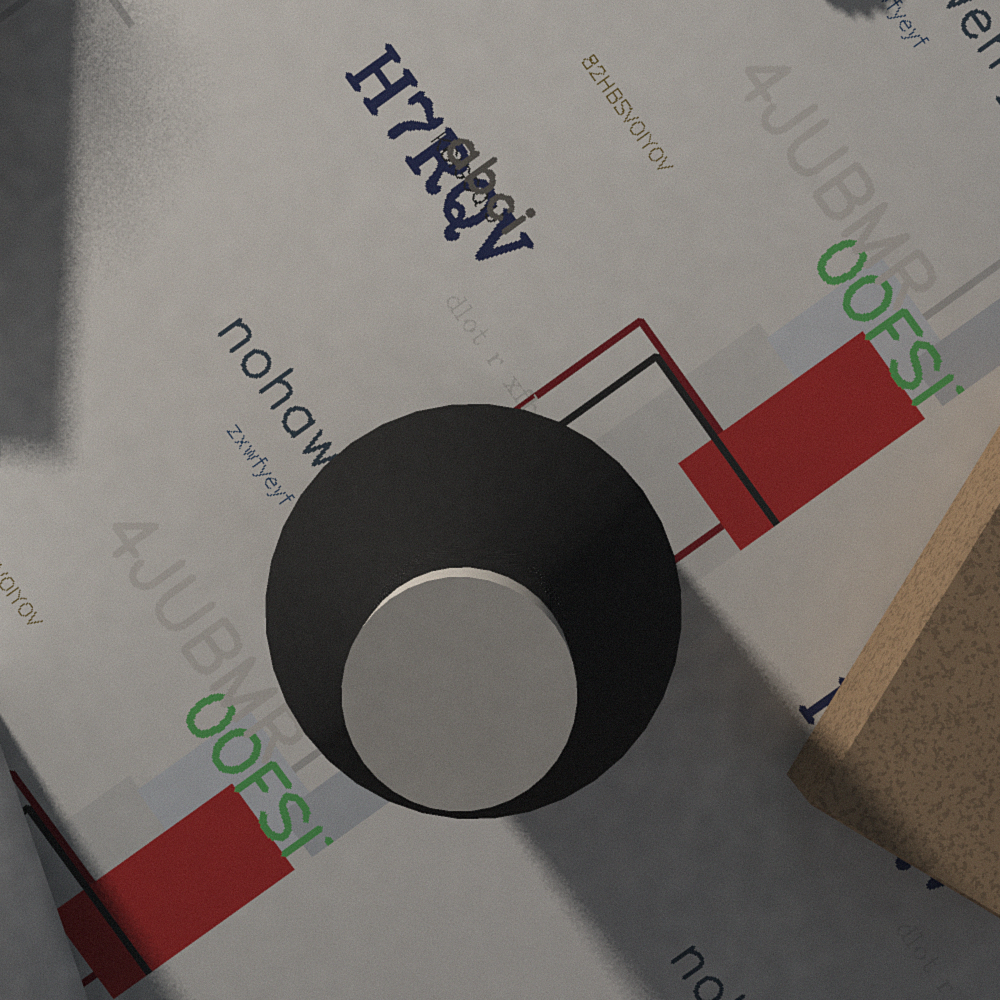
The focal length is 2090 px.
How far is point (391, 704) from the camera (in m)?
0.266
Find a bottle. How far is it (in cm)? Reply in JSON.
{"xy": [469, 627], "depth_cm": 26.6}
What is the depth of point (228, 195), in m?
0.564
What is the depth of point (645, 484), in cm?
56.6
